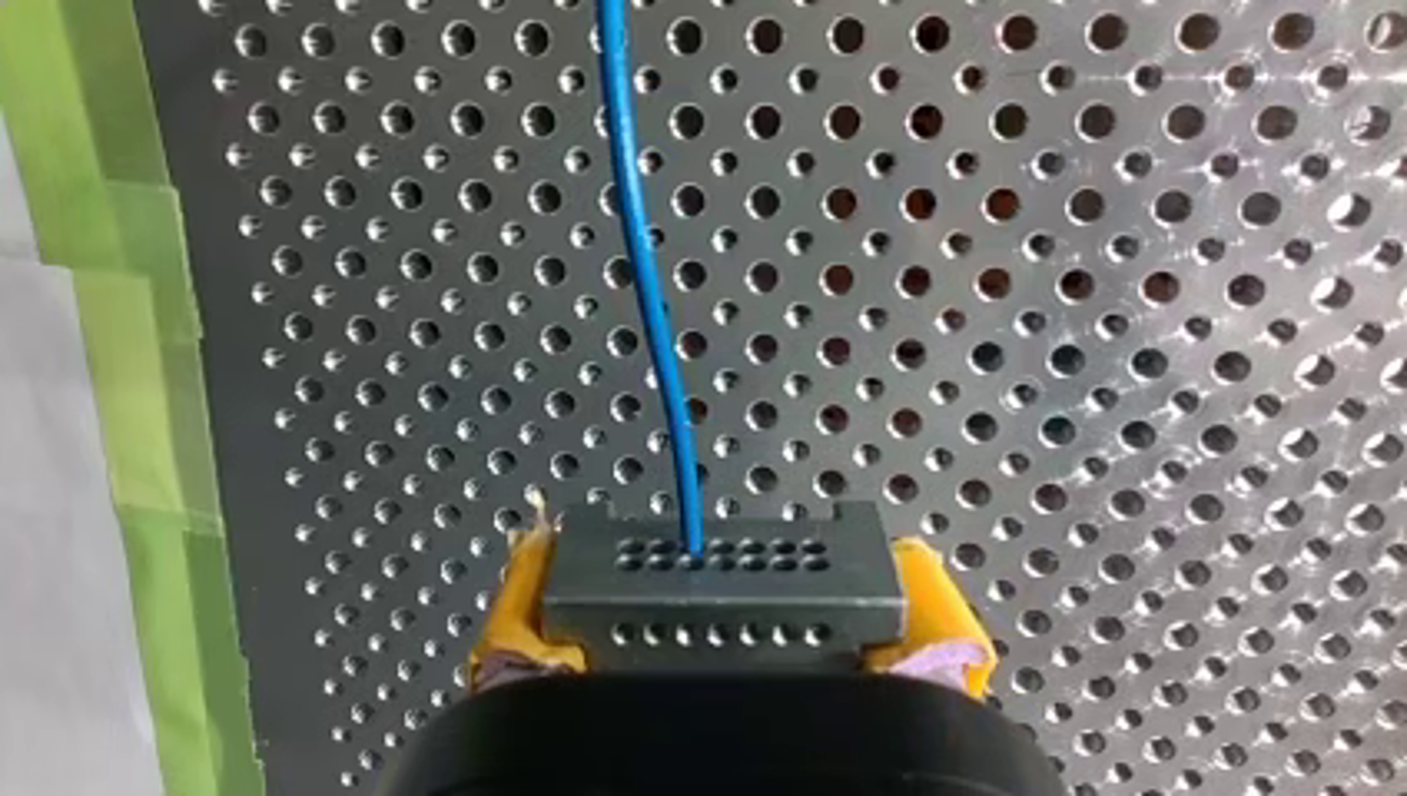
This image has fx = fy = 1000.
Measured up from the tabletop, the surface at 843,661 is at 7 inches.
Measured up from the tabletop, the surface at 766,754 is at 8 inches.
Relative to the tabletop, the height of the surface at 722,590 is 7 inches.
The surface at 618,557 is 6 inches above the tabletop.
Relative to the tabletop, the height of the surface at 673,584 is 7 inches.
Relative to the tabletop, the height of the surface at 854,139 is 0 inches.
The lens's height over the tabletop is 10 inches.
